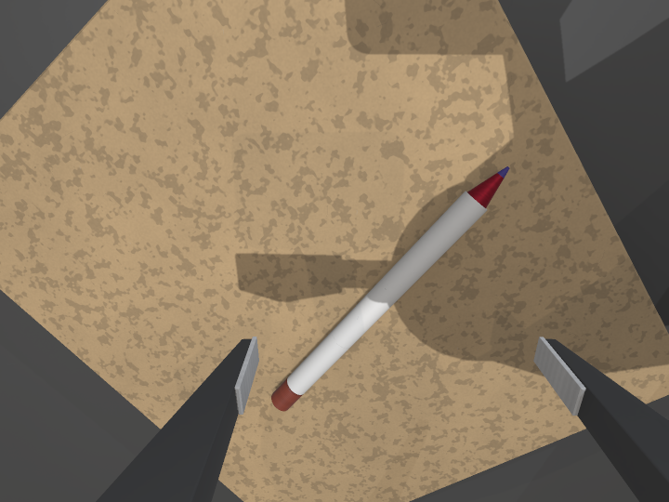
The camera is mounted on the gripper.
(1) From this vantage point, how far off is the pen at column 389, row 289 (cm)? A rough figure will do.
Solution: 12 centimetres or so.
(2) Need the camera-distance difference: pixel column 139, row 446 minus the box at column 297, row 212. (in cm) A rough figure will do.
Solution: That's about 8 centimetres.
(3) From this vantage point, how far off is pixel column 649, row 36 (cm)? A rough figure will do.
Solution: I'd estimate 12 centimetres.
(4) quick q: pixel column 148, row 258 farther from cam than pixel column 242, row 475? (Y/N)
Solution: N
